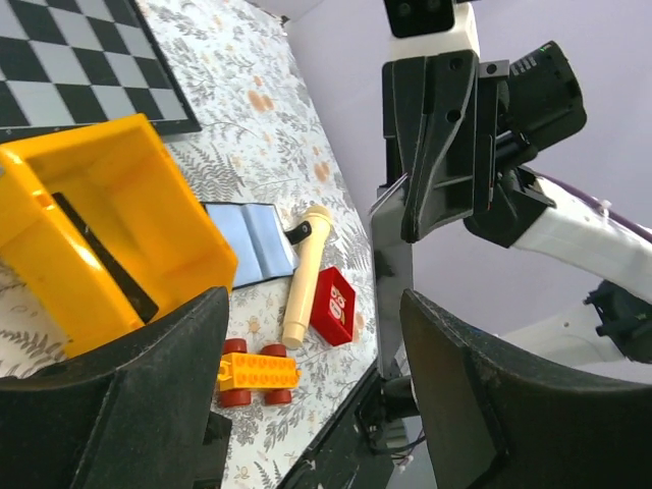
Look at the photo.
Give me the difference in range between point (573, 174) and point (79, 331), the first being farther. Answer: approximately 46.3cm
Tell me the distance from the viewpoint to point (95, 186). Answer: approximately 33.4cm
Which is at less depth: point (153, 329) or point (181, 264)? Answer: point (153, 329)
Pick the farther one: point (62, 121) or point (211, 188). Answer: point (211, 188)
